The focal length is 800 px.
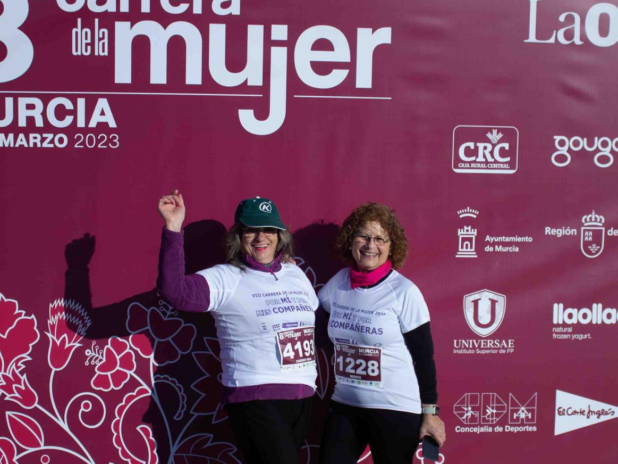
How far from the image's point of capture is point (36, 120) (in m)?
3.87

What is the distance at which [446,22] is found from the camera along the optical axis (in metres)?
4.04

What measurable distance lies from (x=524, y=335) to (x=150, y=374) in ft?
6.20

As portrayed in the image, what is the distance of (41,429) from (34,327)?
19.4 inches

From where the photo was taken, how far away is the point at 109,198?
3.90 metres

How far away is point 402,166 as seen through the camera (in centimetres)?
402

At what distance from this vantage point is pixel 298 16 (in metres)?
3.96

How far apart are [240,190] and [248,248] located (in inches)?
18.2

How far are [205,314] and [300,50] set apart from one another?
4.51ft

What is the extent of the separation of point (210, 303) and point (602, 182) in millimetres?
2113

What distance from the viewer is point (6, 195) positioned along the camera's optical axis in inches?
152

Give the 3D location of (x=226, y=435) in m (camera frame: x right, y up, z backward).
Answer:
(-0.41, -1.01, -3.97)

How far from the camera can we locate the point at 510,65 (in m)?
4.07

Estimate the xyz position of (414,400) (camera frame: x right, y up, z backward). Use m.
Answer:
(0.47, -0.75, -3.58)

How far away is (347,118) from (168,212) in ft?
3.47

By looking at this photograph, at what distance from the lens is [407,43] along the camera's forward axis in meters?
4.01

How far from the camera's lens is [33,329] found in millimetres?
3886

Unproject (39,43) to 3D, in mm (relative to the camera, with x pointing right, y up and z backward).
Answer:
(-1281, 895, -3868)
